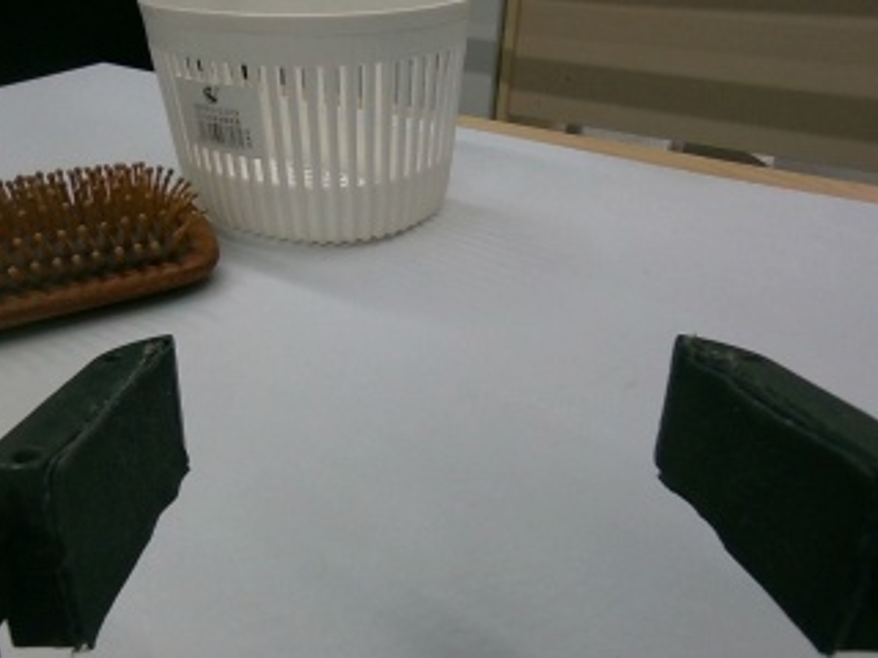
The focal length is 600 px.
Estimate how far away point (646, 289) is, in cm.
25.0
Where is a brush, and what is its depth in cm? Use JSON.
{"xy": [58, 242], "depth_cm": 22.8}
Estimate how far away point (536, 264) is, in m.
0.268
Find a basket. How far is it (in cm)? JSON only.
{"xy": [314, 83], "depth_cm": 23.5}
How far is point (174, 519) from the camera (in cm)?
16.0
